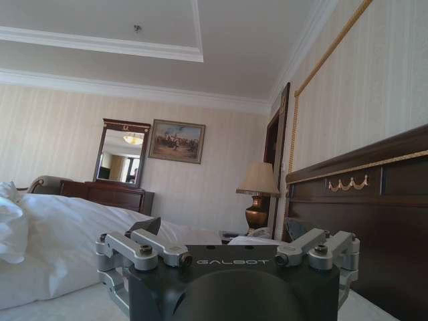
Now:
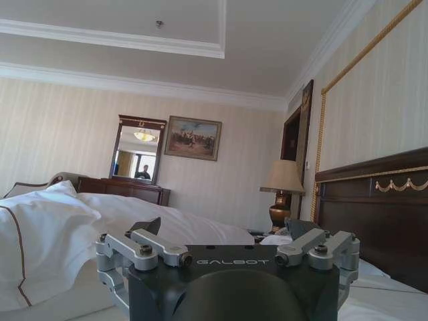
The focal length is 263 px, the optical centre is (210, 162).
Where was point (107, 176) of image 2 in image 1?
[91, 180]
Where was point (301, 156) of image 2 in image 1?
[278, 158]
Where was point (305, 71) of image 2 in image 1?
[282, 75]
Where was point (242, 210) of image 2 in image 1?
[226, 213]
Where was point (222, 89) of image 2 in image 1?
[206, 92]
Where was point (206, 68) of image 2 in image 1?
[187, 72]
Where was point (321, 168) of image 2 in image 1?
[293, 169]
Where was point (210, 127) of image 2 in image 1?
[194, 130]
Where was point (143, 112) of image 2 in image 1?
[127, 115]
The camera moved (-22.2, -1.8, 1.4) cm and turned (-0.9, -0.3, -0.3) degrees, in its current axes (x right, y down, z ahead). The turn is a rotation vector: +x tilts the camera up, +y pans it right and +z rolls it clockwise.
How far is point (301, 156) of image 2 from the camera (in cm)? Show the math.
In image 1: (278, 158)
Lens distortion: small
Without the rotation = (278, 158) rotated by (0.9, 0.3, 0.3) degrees = (280, 154)
Disparity in x = 280 - 301 = -21 px
Pixels from centre = 280 - 210 = 70 px
Depth = (focal length * move right - pixels from centre * move ahead) / disparity = (263 * (-22.2) - 70 * 1.4) / (-21) = (-5838.6 - 98) / (-21) = -5936.6 / (-21) = 282.7 cm
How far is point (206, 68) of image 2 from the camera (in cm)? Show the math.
In image 1: (187, 72)
Lens distortion: small
Without the rotation = (187, 72) rotated by (0.9, 0.3, 0.3) degrees = (189, 67)
Disparity in x = 189 - 206 = -17 px
Pixels from centre = 189 - 210 = -21 px
Depth = (focal length * move right - pixels from centre * move ahead) / disparity = (263 * (-22.2) - (-21) * 1.4) / (-17) = (-5838.6 - (-29.4)) / (-17) = -5809.2 / (-17) = 341.7 cm
